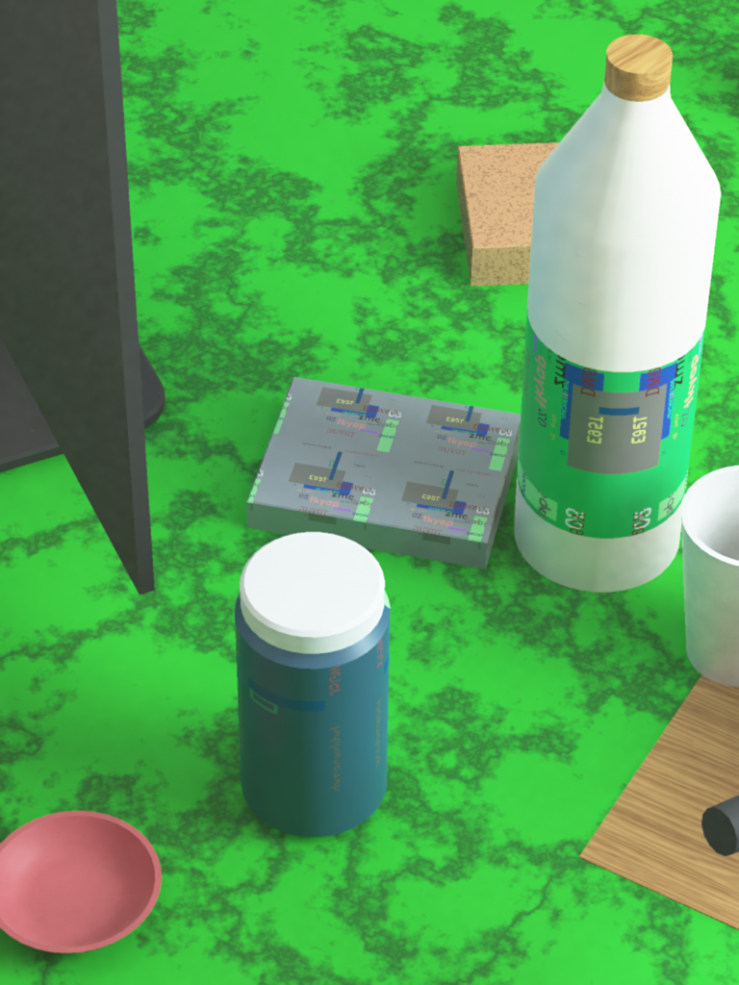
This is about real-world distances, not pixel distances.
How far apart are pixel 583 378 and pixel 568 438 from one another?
43 mm

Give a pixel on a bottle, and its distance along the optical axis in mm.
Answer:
(614, 332), 1387 mm

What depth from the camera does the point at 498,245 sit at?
1.666m

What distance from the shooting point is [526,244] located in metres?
1.667

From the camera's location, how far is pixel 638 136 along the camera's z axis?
4.380 feet

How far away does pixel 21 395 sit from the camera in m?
1.602

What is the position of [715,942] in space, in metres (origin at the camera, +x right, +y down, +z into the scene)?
(0.161, 0.210, 1.355)

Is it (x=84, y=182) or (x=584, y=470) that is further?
(x=584, y=470)

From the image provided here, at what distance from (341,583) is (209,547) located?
231 mm

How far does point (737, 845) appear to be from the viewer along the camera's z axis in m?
1.222

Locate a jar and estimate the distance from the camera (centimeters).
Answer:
(313, 684), 131.3 centimeters

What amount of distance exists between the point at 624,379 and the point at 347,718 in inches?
8.64

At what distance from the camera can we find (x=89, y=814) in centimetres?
138.5

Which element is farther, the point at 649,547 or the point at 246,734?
the point at 649,547

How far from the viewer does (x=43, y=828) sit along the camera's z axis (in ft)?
4.534

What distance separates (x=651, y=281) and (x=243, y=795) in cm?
31.5

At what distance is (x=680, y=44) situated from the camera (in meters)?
1.855

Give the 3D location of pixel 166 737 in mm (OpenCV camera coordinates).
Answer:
(-100, 121, 1441)
